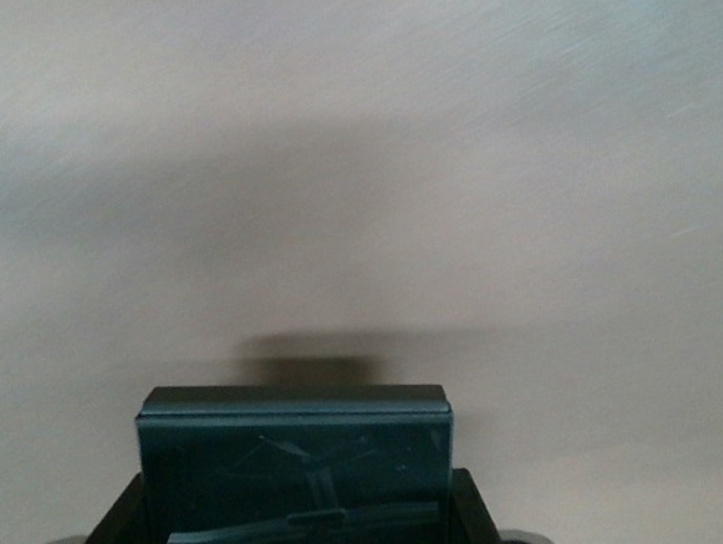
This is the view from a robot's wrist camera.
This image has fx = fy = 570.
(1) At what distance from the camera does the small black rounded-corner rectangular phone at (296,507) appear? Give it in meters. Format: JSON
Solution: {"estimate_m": 0.129}
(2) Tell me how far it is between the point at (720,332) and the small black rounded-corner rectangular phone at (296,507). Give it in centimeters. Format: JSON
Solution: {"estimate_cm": 13.2}
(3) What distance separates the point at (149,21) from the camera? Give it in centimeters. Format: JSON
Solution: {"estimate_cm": 14.0}
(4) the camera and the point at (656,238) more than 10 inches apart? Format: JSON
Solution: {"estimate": false}
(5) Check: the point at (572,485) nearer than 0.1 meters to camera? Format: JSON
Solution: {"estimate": false}
